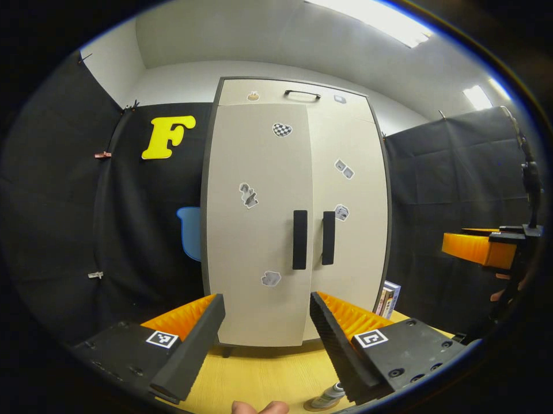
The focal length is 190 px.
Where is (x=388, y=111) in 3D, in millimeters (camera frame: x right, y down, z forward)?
(1527, -1453, 1826)

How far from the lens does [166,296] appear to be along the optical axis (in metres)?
0.800

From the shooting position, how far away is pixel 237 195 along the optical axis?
426mm

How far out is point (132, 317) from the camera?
0.663 metres

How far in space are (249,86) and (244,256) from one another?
0.621 m

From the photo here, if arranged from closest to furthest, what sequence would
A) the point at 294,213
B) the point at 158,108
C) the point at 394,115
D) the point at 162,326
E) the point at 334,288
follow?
the point at 162,326
the point at 294,213
the point at 334,288
the point at 158,108
the point at 394,115

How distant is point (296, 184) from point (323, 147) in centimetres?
20.7

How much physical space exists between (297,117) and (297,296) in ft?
1.613

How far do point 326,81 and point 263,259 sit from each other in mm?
2332

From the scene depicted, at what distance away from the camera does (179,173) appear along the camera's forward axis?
89.5 cm

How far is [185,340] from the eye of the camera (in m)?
0.064

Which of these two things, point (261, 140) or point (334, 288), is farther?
point (334, 288)

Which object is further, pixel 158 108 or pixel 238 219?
pixel 158 108

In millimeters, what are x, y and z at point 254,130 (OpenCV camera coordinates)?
(-53, -221, 430)

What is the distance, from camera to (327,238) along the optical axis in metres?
0.394

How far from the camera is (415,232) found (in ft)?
3.659

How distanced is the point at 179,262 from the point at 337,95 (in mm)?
1172

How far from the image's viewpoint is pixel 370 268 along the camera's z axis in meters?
0.519

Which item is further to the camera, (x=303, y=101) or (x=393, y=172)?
(x=393, y=172)

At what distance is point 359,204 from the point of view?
0.516 meters

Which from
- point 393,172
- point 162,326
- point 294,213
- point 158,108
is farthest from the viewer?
point 393,172

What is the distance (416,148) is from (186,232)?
1.835 metres

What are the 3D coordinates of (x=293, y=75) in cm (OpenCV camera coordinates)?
(21.6, -166.7, 155.4)
